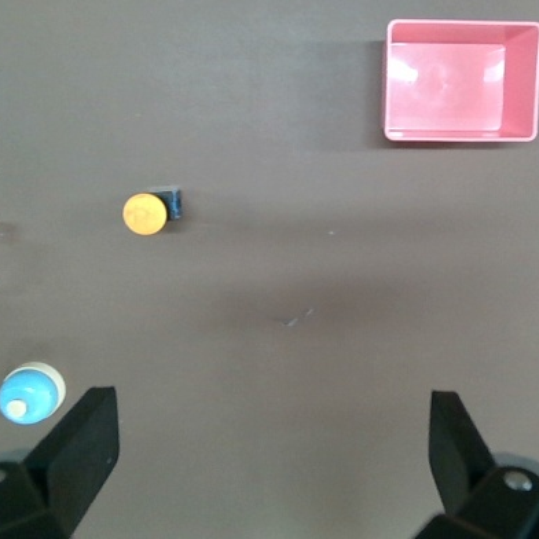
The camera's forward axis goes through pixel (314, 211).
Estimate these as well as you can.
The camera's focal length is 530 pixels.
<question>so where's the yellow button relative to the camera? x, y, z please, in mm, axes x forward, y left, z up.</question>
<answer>[485, 156, -1]</answer>
